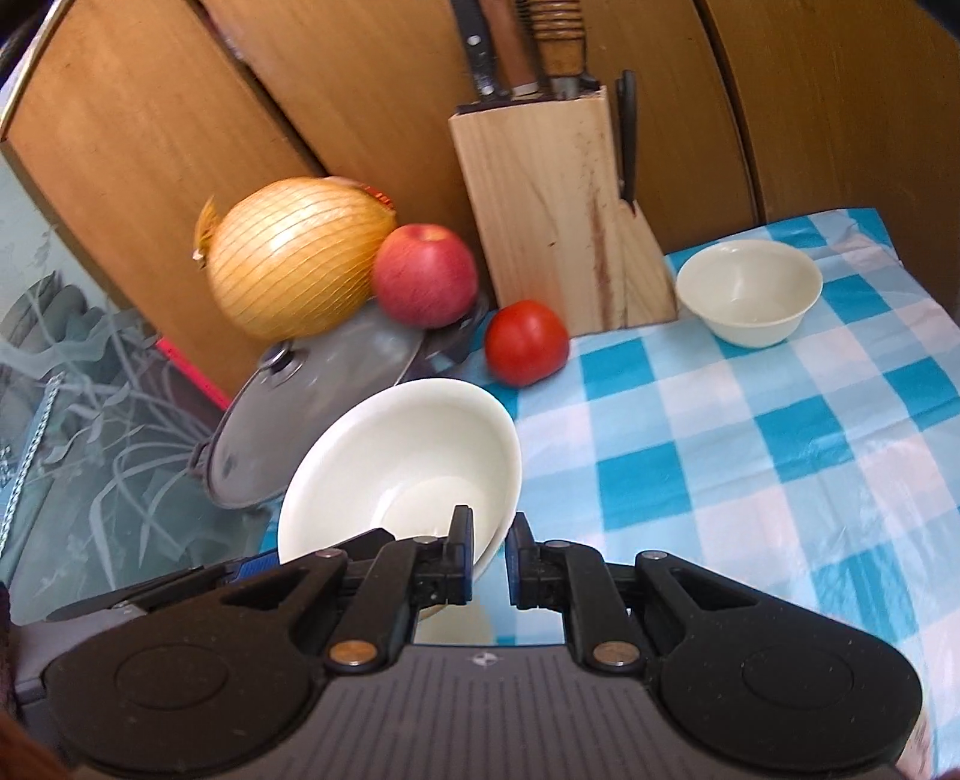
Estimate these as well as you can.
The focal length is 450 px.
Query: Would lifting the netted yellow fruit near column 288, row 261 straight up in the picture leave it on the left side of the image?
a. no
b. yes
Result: b. yes
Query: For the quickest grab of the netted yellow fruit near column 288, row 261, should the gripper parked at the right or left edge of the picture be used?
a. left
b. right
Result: a. left
